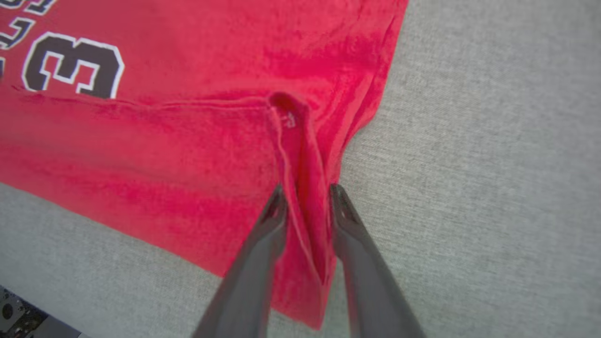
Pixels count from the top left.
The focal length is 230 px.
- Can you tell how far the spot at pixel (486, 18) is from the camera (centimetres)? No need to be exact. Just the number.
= 12
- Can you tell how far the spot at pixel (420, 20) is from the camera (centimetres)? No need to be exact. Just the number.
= 12
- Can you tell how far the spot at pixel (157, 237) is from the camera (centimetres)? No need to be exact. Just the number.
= 13
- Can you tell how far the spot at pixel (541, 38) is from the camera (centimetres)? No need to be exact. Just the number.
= 11
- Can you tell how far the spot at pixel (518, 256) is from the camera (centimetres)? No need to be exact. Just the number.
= 10
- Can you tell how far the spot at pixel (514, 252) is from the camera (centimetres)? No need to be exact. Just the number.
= 10
